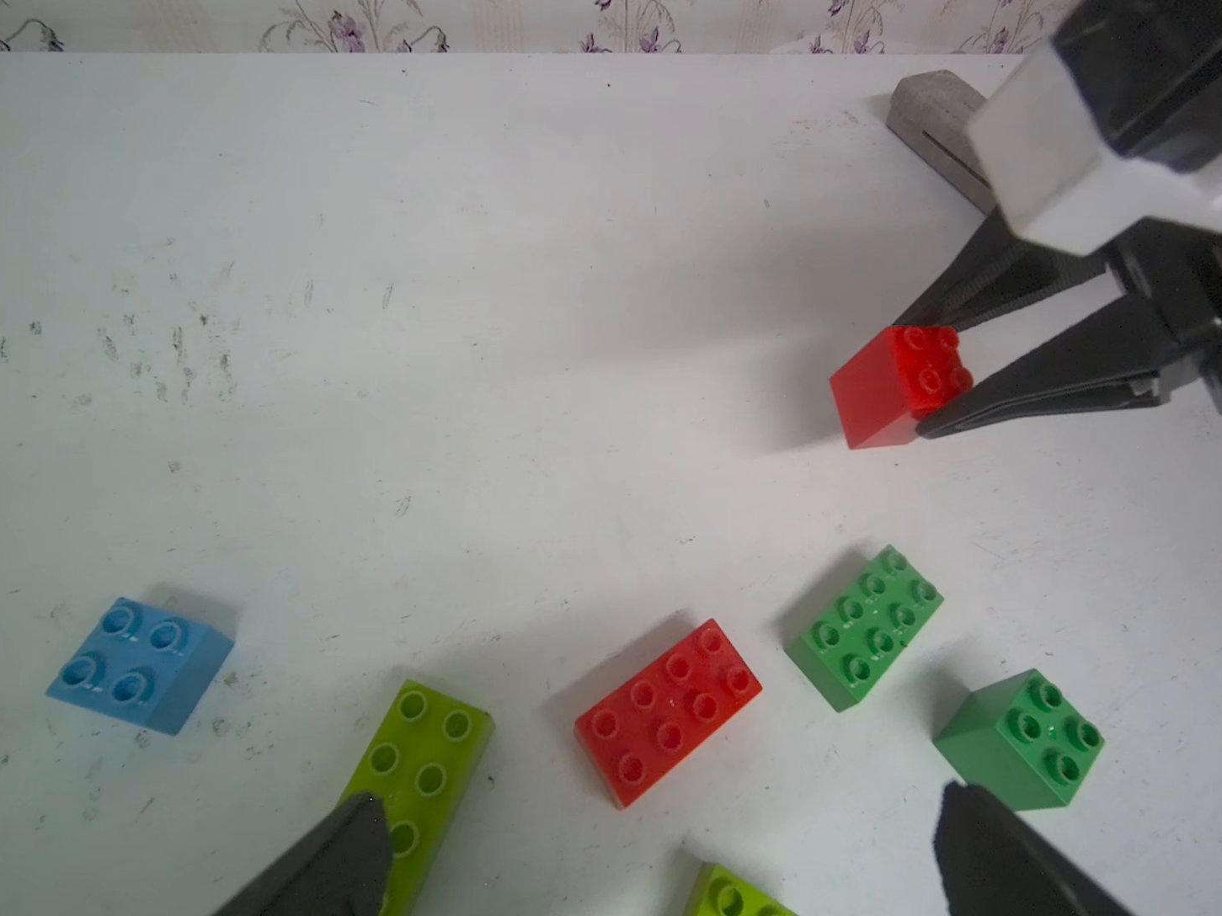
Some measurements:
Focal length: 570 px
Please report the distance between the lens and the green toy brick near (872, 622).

I'd say 23.1 centimetres.

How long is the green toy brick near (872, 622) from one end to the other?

It measures roughly 6.4 centimetres.

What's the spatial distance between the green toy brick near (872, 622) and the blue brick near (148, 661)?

About 25.4 centimetres, straight-line.

